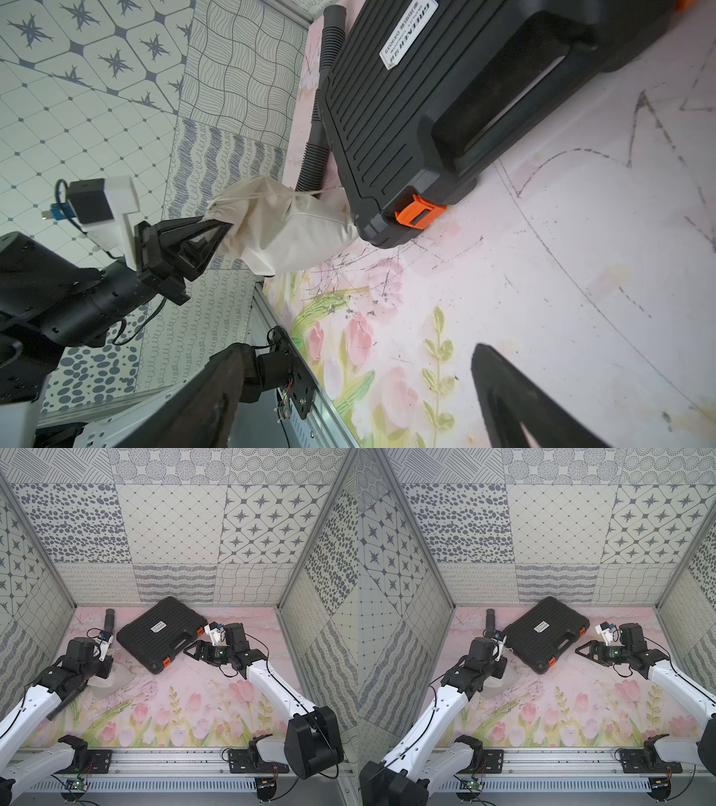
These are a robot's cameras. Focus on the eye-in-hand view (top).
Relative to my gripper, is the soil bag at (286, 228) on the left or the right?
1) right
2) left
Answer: 2)
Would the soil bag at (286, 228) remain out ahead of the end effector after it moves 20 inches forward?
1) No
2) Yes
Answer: 1)
